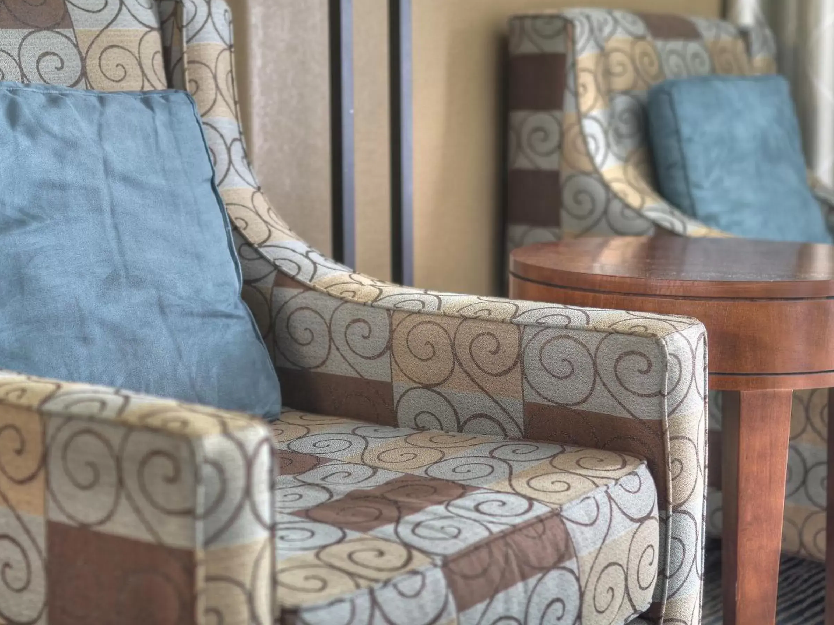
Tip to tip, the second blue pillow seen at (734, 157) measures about 0.4 metres.
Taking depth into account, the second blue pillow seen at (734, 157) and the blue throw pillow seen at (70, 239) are 1.6 metres apart.
